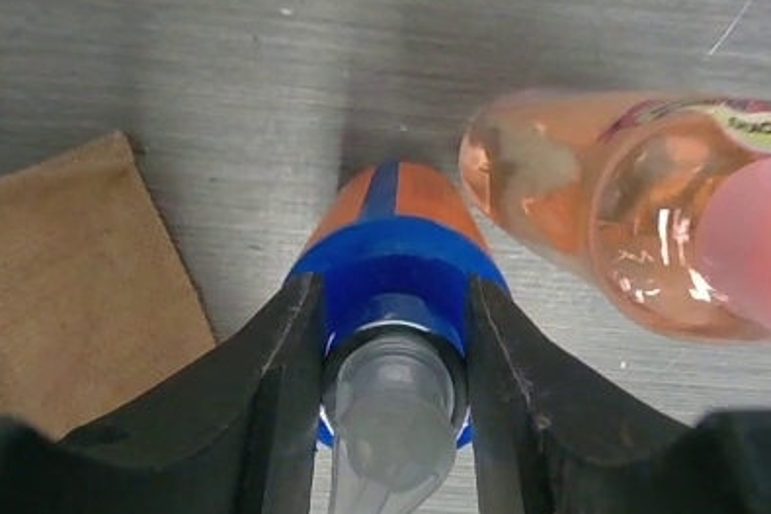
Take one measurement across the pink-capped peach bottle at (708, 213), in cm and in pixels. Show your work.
Actual span ≈ 4.9 cm
Edges: (685, 338), (731, 98)
Span in the image = √((731 − 685)² + (338 − 98)²) = 244 px
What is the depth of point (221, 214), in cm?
31.2
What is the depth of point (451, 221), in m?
0.19
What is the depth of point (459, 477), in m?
0.34
